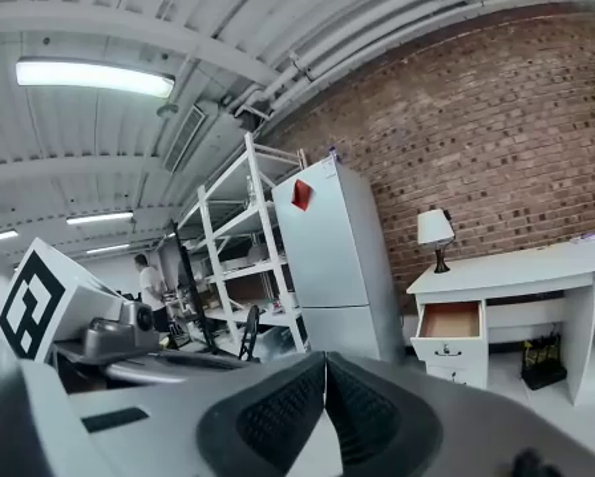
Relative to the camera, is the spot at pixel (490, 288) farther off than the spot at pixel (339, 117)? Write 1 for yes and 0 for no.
0
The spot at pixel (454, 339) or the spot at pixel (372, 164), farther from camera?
The spot at pixel (372, 164).
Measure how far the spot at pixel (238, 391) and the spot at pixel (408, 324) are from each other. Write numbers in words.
One hundred seventy-seven centimetres.
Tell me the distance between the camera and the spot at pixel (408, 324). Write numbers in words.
One hundred forty-one centimetres.
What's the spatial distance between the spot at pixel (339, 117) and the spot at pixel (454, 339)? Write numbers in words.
One hundred ninety centimetres.
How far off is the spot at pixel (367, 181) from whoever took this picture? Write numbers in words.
One hundred forty-eight centimetres.
